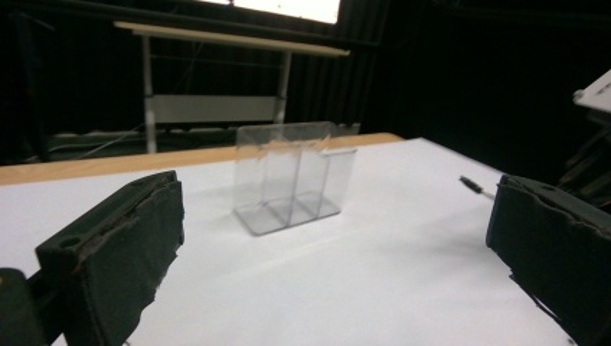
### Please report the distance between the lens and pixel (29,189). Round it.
I'd estimate 13 inches.

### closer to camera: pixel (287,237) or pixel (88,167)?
Pixel (287,237), it seems.

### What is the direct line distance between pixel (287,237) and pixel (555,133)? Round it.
I get 46 inches.

